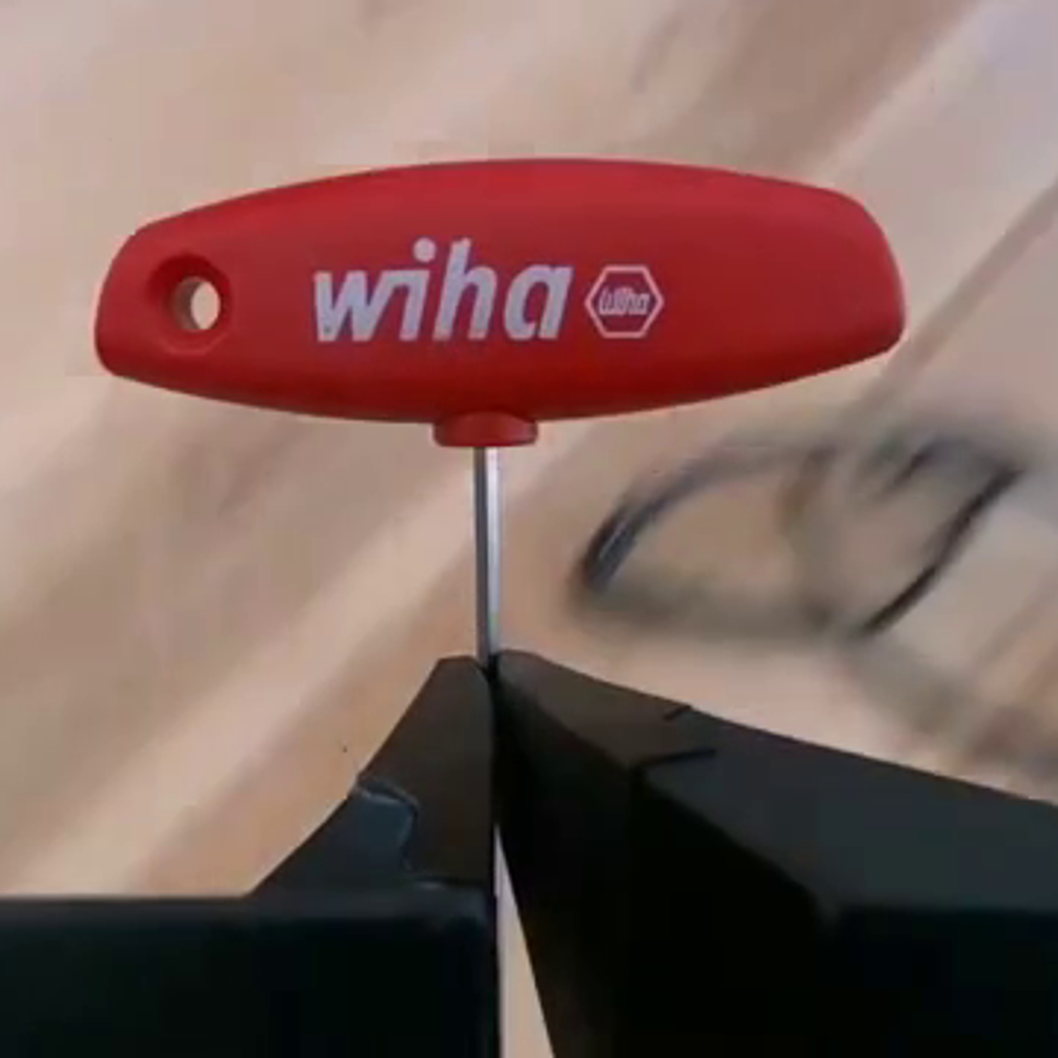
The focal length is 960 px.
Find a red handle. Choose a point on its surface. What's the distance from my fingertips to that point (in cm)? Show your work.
Where the fingertips would meet: at (489, 705), depth ~ 11.0 cm
Red handle: at (474, 298), depth ~ 9.0 cm
Ahead = object depth - fingertip depth = 9.0 - 11.0 = -2.0 cm
Right of the fingertips ~ -0.3 cm
Down from the fingertips ~ -4.2 cm
Straight-line distance = sqrt(ahead**2 + right**2 + down**2) = sqrt((-2.0)**2 + (-0.3)**2 + (-4.2)**2) = 4.7 cm
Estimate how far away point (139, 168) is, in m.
0.232
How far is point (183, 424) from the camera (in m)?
0.220
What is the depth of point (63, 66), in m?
0.236
